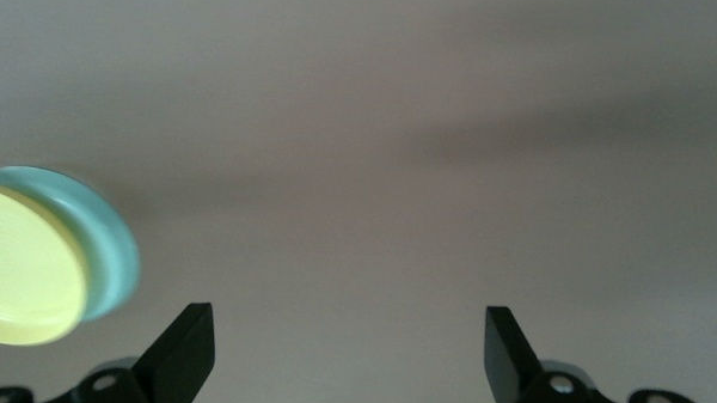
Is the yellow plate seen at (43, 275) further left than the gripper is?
Yep
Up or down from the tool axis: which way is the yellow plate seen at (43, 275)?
Down
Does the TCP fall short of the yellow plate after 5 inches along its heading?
Yep
